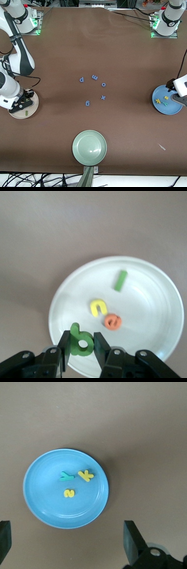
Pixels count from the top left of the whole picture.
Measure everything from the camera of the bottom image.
(1) Am I, at my fingertips, closer than 5 inches to the blue plate at (44,499)?
(1) Yes
(2) No
Solution: (2) No
